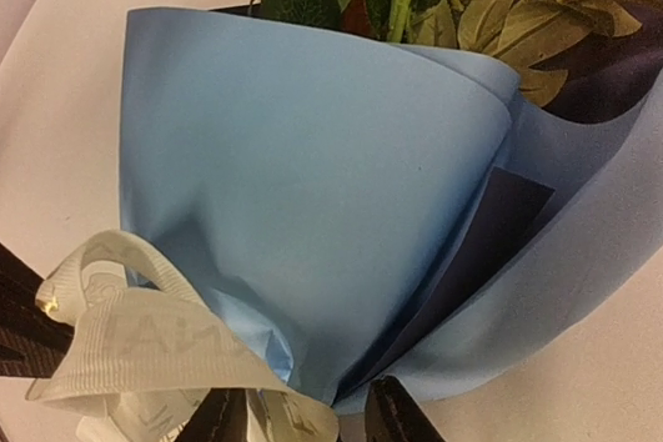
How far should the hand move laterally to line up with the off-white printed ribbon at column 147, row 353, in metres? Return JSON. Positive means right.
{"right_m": -0.031}

